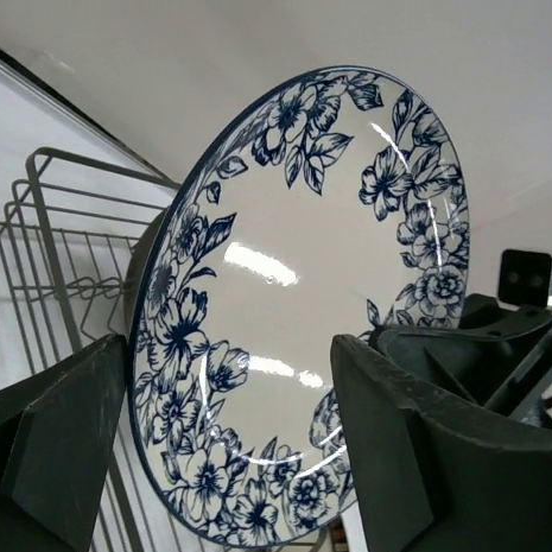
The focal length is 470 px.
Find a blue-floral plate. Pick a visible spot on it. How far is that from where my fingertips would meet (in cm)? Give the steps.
Where the fingertips would meet: at (228, 342), depth ≈ 14.9 cm
Blue-floral plate: at (316, 226), depth ≈ 21.4 cm
Ahead = object depth − fingertip depth = 21.4 − 14.9 = 6.5 cm
Right of the fingertips ≈ 3.8 cm
Down from the fingertips ≈ -4.6 cm
Distance = √(ahead² + right² + down²) = √(6.5² + 3.8² + (-4.6)²) = 8.8 cm
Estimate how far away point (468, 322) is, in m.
0.303
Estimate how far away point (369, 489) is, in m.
0.107
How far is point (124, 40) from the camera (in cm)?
52.8
